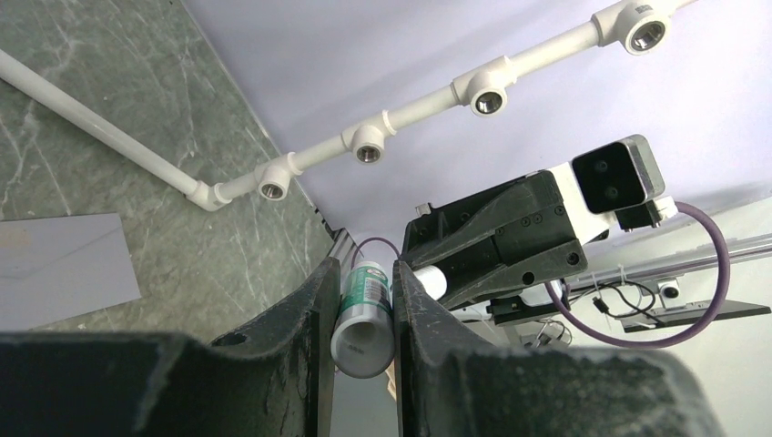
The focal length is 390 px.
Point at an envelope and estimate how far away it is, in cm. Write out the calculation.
Position in the image: (68, 277)
Edge pixels: (63, 218), (70, 316)
Apparent size = sqrt((70 - 63)^2 + (316 - 218)^2) = 98 px
Physical size: about 10.9 cm
Distance = focal length * physical size / apparent size = 390 * 10.9 / 98 = 43.4 cm
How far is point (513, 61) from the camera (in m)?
0.417
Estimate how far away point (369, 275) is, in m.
0.151
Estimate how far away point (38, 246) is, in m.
0.407
